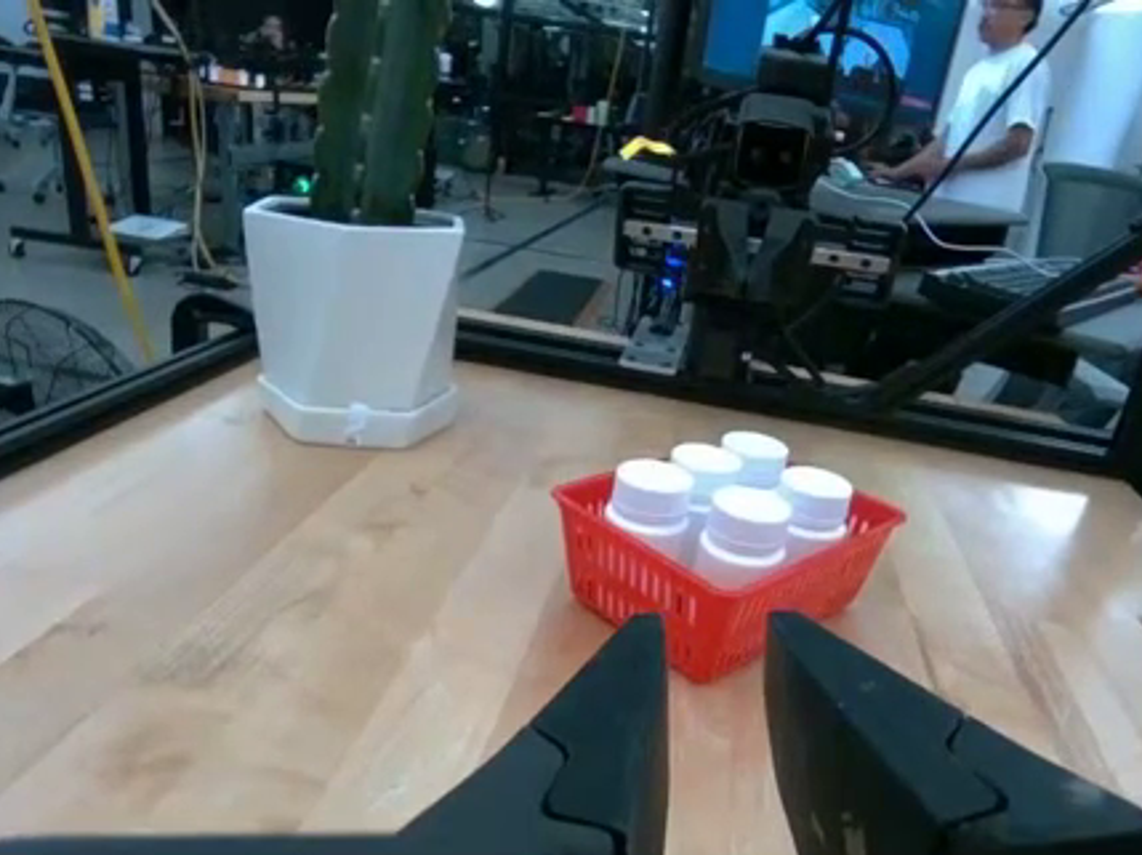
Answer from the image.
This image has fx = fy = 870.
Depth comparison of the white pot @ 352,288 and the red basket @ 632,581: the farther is the white pot.
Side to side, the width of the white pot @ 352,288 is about 12.3 centimetres.
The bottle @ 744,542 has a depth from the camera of 37.8 centimetres.
